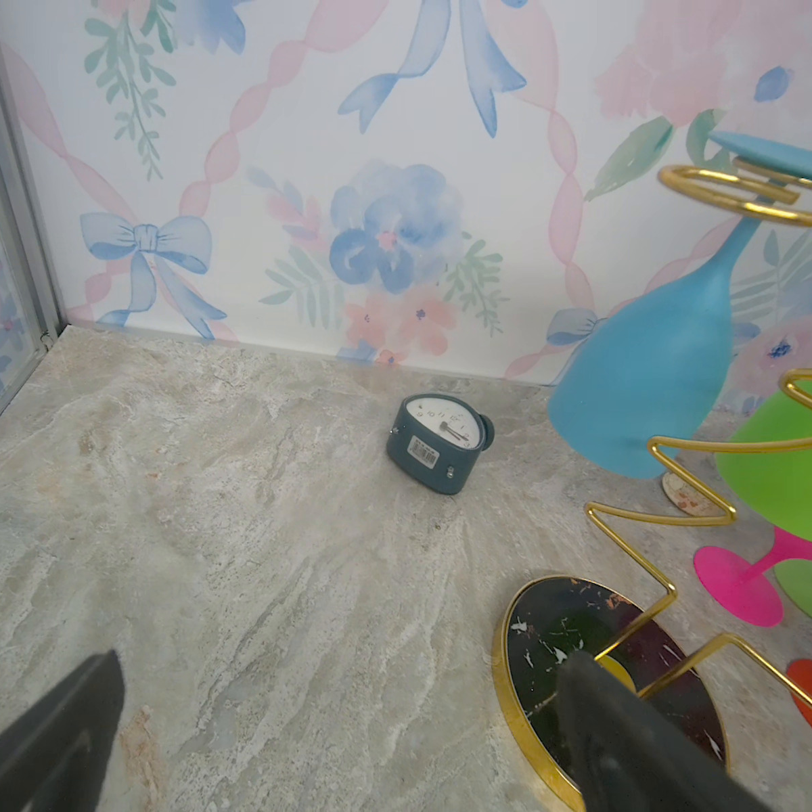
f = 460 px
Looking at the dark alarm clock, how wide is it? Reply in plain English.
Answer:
To grasp the dark alarm clock, the gripper must open about 3.3 inches.
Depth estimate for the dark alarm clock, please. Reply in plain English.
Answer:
Relative to the camera, the dark alarm clock sits at a depth of 16.3 inches.
